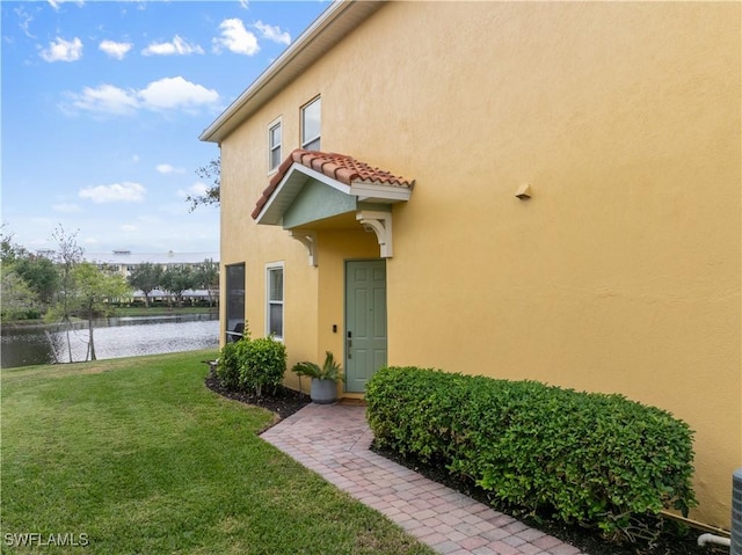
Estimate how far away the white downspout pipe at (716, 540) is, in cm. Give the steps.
Opposite edges: (697, 539), (731, 540)
True span ≈ 24.3 cm
Apparent span = √((731 − 697)² + (540 − 539)²) = 34 px
Focal length ≈ 460 px
Distance = focal length × true span ÷ apparent span = 460 × 24.3 ÷ 34 = 328.8 cm
